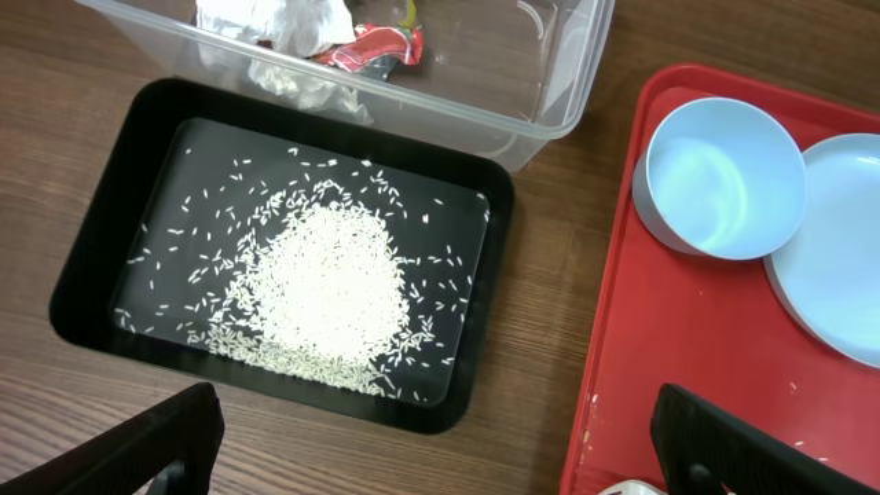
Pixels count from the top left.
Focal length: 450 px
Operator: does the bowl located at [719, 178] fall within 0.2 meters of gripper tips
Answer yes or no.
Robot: no
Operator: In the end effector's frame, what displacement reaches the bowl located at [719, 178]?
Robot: 0.227 meters to the right; 0.035 meters down; 0.280 meters forward
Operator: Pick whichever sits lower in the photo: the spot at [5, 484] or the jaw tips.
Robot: the spot at [5, 484]
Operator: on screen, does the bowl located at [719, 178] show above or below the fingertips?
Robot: above
